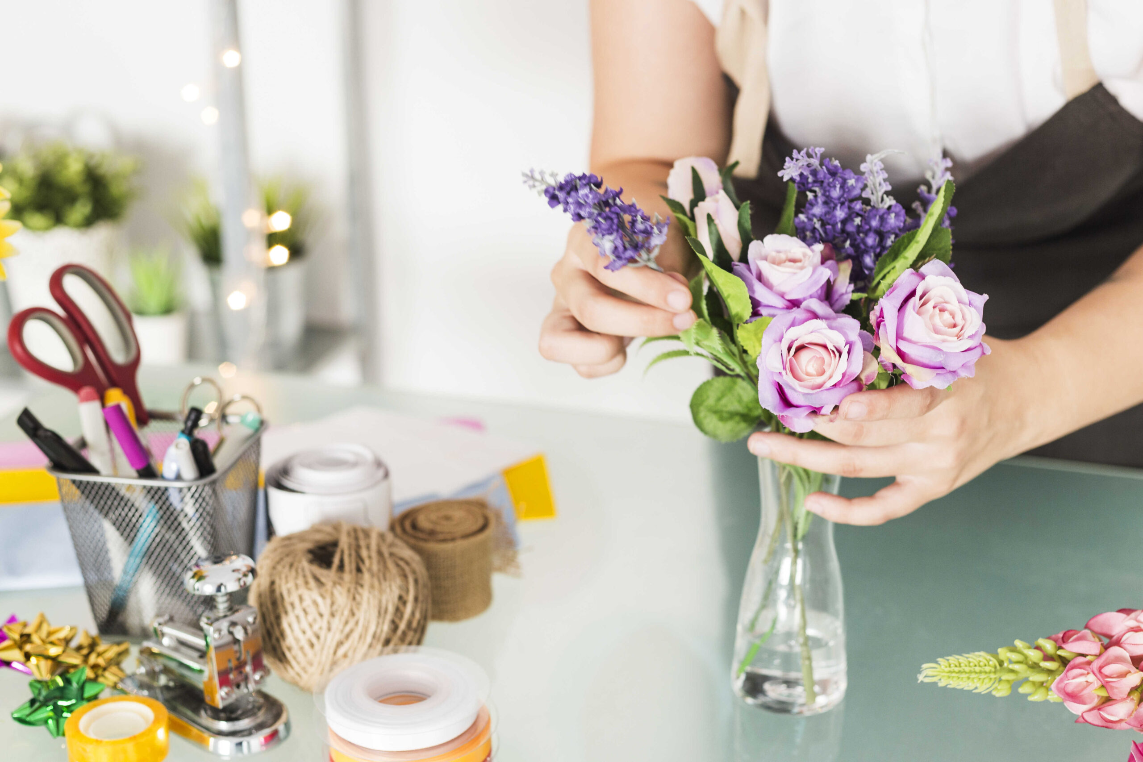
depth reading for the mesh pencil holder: 896 millimetres.
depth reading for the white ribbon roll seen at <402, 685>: 828 millimetres.
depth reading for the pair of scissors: 968 millimetres.
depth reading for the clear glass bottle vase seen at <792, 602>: 856 millimetres.
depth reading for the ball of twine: 859 millimetres.
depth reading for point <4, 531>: 997 millimetres.
